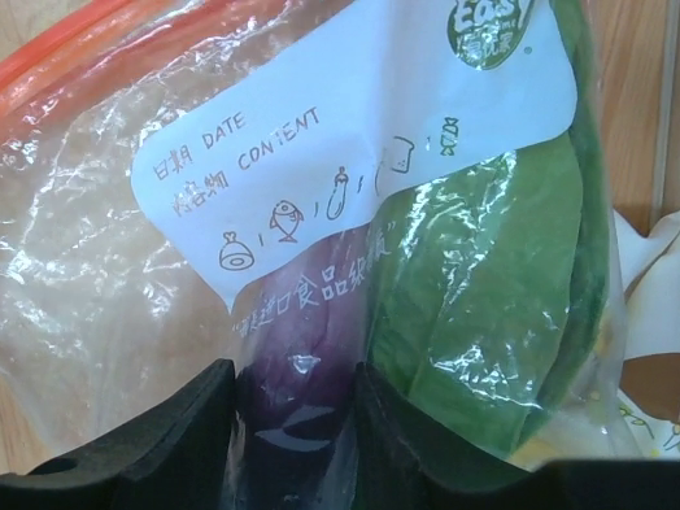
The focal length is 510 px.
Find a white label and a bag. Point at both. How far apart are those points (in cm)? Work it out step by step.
White label: pixel (380, 104), depth ≈ 11.9 cm
Bag: pixel (297, 188), depth ≈ 12.3 cm
Difference in the image plane ≈ 2.8 cm
Depth difference = 12.3 − 11.9 = 0.4 cm
Distance = √(difference in the image plane² + depth difference²) = √(2.8² + 0.4²) = 2.8 cm
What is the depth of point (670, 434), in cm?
19.0
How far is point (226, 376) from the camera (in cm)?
13.5
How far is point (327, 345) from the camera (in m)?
0.13
